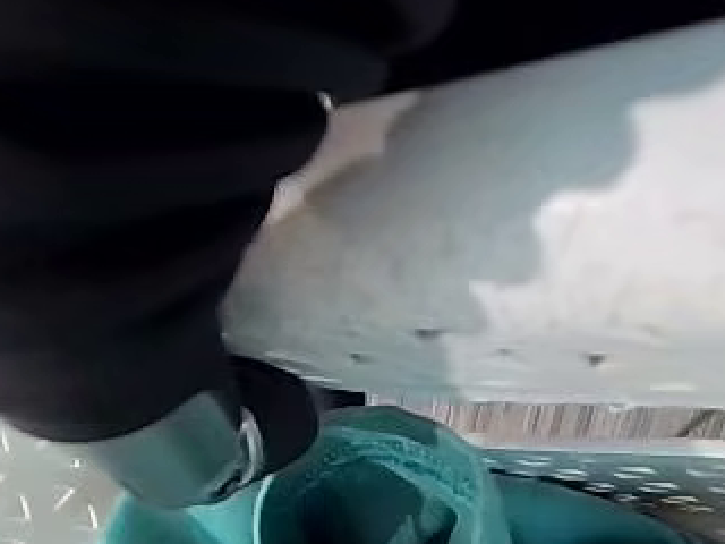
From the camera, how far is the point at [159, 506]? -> 9.5cm
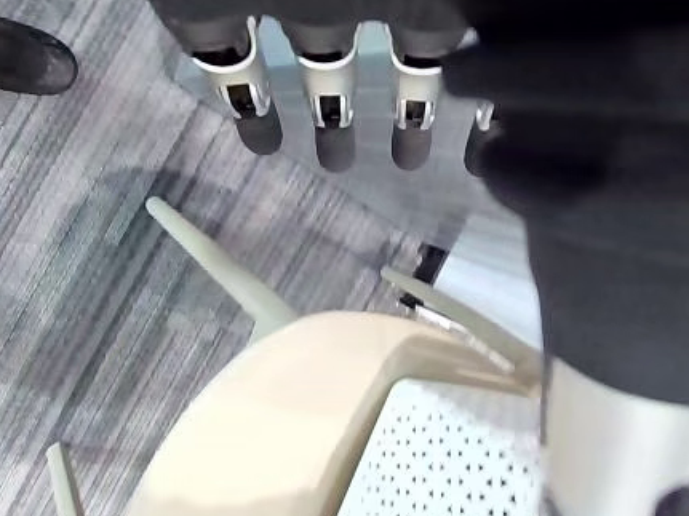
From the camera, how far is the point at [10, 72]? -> 48.5cm
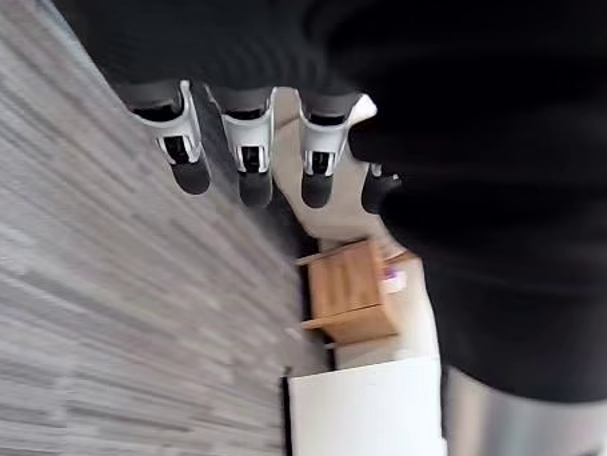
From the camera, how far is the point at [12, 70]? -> 88.4cm
